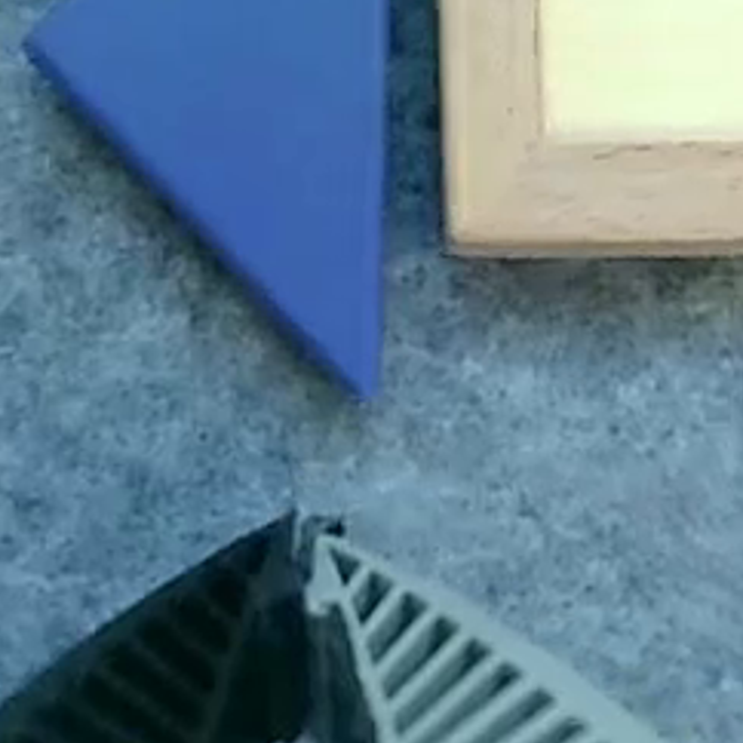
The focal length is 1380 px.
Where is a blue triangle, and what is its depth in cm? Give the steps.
Position in the image: (222, 47)
Endpoints: (28, 49), (385, 57)
Span in pixels = sqrt((385 - 28)^2 + (57 - 49)^2) = 357 px
Physical span ≈ 3.3 cm
Depth = focal length * physical span / span in pixels = 1380 * 3.3 / 357 = 12.8 cm
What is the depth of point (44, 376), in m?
0.135
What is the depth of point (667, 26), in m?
0.136
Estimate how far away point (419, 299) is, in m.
0.136
